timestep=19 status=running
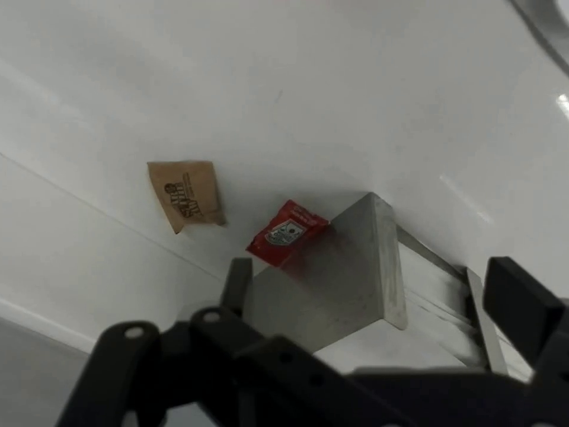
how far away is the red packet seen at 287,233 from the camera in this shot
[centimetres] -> 34.5
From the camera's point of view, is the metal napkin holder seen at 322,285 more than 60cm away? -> nope
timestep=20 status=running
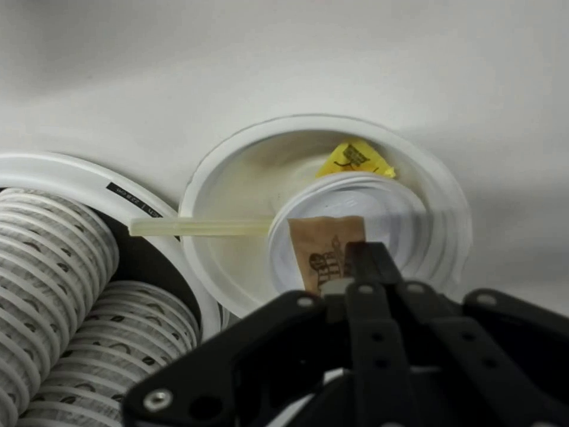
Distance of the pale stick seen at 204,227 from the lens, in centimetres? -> 22.9
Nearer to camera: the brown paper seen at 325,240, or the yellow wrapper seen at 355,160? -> brown paper
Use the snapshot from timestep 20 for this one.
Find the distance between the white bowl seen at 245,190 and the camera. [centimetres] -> 25.6
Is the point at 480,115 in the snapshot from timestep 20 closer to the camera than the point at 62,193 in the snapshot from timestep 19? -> yep
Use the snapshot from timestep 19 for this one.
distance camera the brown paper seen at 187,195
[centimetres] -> 32.8
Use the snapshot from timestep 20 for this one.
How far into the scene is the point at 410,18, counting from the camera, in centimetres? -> 20.9
